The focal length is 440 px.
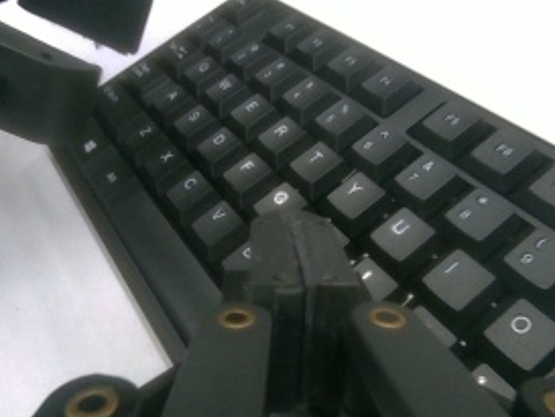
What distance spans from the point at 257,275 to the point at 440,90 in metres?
0.11

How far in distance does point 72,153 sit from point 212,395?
0.526 feet

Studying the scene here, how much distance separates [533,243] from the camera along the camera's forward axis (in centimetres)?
11.8

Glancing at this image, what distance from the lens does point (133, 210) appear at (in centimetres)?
15.5

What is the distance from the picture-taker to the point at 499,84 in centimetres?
18.3

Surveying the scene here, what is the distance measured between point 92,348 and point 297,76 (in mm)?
127

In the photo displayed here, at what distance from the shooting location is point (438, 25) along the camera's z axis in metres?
0.21

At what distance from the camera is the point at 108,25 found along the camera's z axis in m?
0.15

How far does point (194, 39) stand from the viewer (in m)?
0.21

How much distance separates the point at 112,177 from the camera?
0.543 feet

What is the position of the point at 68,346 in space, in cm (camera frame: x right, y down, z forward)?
(-7.4, 4.9, 14.9)

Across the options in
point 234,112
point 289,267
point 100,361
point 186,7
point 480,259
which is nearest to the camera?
point 289,267

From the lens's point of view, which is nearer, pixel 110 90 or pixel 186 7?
pixel 110 90

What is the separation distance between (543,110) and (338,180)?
87 mm

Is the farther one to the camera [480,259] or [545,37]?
[545,37]

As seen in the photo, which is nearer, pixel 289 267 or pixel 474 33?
pixel 289 267

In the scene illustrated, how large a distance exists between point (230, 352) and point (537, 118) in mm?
158

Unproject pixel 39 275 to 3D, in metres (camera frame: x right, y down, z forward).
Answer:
(-0.095, 0.027, 0.169)

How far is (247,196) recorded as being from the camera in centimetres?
14.7

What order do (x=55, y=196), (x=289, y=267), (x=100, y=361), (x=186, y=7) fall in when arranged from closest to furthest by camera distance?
(x=289, y=267), (x=100, y=361), (x=55, y=196), (x=186, y=7)

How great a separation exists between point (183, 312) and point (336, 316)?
0.07 meters

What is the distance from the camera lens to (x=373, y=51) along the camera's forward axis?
0.18m

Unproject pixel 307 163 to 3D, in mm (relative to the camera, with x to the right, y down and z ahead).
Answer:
(10, -15, 148)
